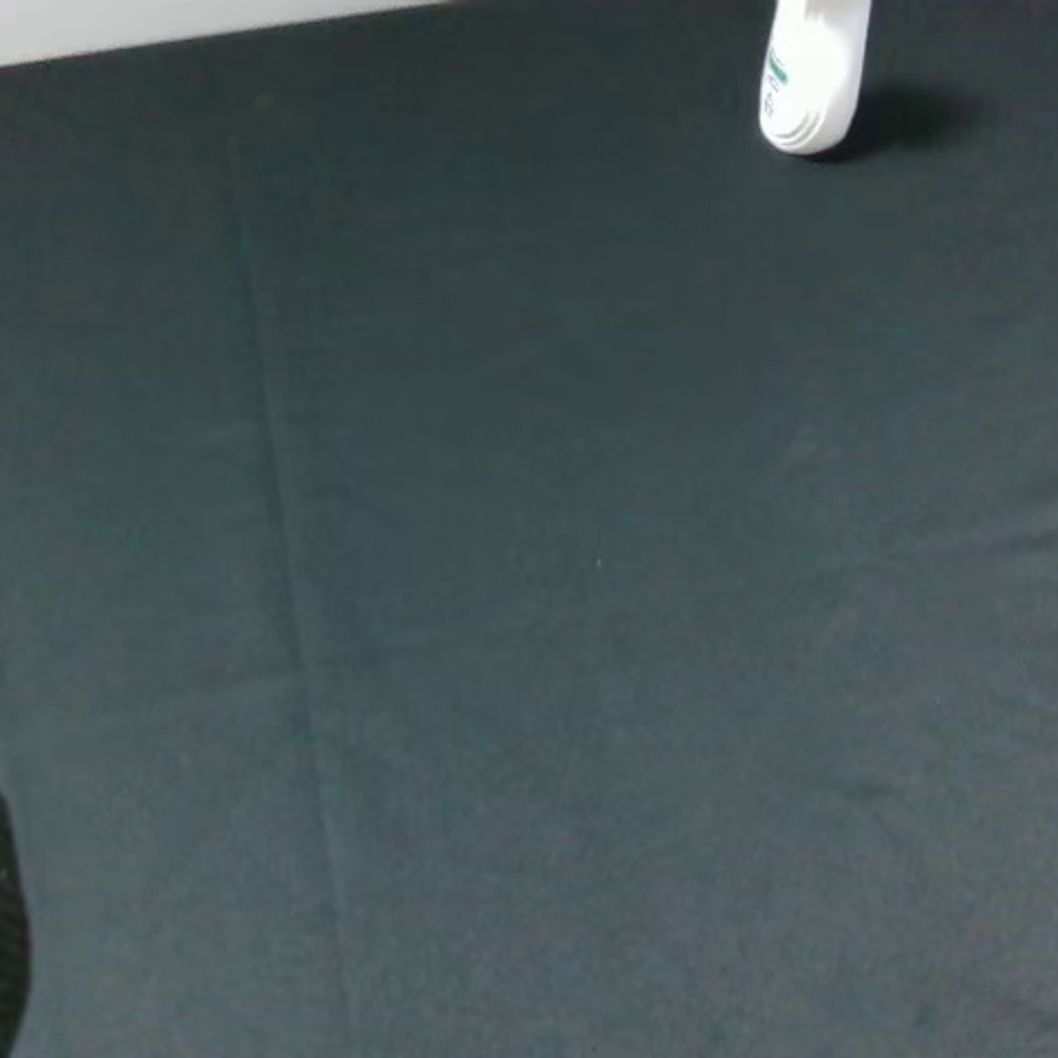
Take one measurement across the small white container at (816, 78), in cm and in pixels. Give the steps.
Actual size: about 4.1 cm
Edges: (764, 69), (860, 81)
Size in pixels = sqrt((860 - 764)^2 + (81 - 69)^2) = 97 px
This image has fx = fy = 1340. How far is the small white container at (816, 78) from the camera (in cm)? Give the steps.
Distance from the camera = focal length * actual size / size in pixels = 1340 * 4.1 / 97 = 56.6 cm
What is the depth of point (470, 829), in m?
0.445
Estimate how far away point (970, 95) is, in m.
0.628
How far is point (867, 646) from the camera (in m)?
0.479
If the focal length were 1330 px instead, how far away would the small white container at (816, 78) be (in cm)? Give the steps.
Distance from the camera = focal length * actual size / size in pixels = 1330 * 4.1 / 97 = 56.2 cm
